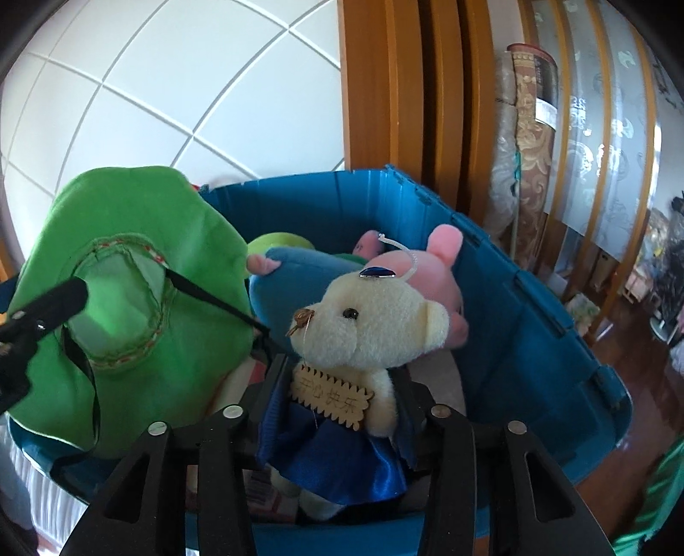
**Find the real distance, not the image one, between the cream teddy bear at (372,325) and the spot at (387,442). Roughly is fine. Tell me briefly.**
Around 43 millimetres, point to point.

